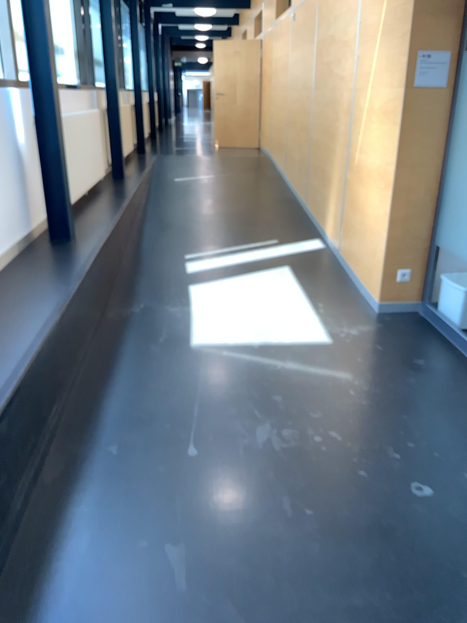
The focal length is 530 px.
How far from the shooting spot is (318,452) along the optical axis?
239cm

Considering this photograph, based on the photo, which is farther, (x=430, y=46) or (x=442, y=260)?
(x=442, y=260)

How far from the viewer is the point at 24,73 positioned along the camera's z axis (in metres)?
3.57

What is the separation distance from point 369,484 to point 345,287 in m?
2.41

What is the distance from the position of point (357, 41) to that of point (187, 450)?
3481 mm

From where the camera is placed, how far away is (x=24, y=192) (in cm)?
365

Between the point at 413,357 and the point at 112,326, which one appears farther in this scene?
the point at 112,326

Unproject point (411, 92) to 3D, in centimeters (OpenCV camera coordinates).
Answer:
(115, -137, 338)

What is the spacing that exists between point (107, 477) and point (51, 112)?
258cm

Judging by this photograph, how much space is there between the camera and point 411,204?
3.65 metres

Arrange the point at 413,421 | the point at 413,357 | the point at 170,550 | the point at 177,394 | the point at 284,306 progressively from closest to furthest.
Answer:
the point at 170,550 → the point at 413,421 → the point at 177,394 → the point at 413,357 → the point at 284,306

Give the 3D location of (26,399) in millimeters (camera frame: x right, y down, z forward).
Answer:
(-797, 366, 2035)

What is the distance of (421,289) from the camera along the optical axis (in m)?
3.92

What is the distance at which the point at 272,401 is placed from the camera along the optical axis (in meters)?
2.79

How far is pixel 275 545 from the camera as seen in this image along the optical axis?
1.90 meters

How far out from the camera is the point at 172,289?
14.0ft

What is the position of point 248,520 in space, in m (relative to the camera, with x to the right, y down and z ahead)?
(0.06, 0.82, 2.00)

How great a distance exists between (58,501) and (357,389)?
5.38 ft

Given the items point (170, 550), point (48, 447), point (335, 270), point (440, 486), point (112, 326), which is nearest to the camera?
point (170, 550)

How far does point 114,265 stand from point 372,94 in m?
2.45

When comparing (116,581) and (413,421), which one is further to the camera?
(413,421)

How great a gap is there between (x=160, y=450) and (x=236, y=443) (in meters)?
0.35

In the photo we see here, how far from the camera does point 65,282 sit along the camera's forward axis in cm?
309
